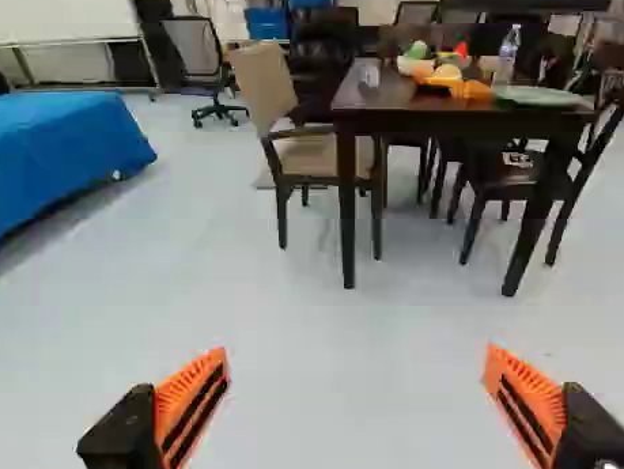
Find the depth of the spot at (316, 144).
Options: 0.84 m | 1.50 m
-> 1.50 m
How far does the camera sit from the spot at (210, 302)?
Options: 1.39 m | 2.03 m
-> 1.39 m
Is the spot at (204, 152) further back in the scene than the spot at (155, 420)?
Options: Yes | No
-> Yes
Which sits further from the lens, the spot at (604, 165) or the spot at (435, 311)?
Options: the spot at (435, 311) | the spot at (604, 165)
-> the spot at (604, 165)
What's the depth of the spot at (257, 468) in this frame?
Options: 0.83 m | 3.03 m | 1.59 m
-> 0.83 m
